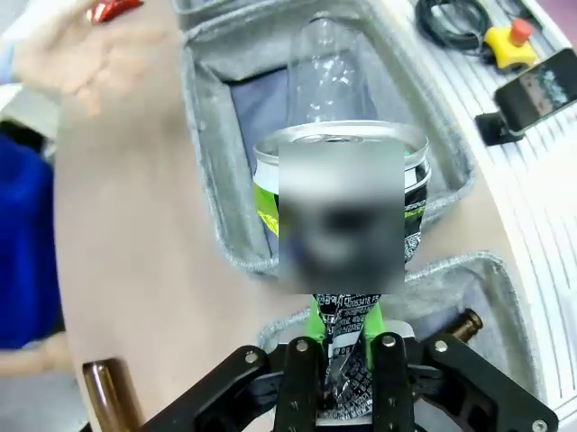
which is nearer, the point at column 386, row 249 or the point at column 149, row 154 the point at column 386, row 249
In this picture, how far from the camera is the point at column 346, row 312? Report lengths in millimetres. ~108 millimeters
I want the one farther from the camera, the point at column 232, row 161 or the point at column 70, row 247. the point at column 70, row 247
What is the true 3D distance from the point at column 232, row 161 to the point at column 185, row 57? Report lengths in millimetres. ~130 millimeters
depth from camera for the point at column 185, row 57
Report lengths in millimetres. ~315 millimeters
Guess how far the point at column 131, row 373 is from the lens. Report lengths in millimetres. ~356 millimeters
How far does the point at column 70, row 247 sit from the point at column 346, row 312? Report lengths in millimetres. ~466 millimeters
